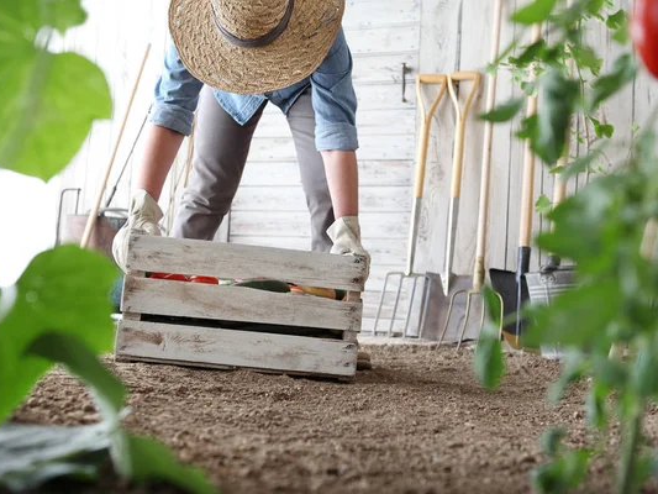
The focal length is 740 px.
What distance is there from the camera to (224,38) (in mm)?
2019

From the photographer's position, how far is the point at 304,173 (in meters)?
2.19

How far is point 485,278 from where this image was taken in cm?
336

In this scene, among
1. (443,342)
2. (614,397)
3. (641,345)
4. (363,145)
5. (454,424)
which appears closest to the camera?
(641,345)

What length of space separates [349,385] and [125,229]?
70 centimetres

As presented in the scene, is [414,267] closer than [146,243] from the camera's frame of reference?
No

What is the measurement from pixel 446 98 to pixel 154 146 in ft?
6.23

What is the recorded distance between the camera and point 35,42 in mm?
584

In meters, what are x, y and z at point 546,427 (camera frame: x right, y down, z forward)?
(0.34, 0.28, 1.16)

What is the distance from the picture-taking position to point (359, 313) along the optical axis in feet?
5.64

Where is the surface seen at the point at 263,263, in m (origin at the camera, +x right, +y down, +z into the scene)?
(-0.15, 0.04, 1.68)

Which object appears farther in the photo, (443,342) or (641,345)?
(443,342)

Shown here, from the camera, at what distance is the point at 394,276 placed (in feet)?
11.7

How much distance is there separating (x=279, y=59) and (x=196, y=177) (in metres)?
0.47

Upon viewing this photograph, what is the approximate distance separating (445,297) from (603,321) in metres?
2.80

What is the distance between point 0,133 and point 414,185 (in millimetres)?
2957

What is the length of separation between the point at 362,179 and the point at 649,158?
321cm

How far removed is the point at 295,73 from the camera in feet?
6.66

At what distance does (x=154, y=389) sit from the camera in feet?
4.32

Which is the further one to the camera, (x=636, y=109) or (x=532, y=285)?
(x=636, y=109)

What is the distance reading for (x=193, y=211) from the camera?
7.40 ft

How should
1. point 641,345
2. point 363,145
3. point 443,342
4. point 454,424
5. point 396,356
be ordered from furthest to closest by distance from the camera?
point 363,145 > point 443,342 > point 396,356 > point 454,424 > point 641,345

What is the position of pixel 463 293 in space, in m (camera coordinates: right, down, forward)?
(0.59, 0.20, 3.20)
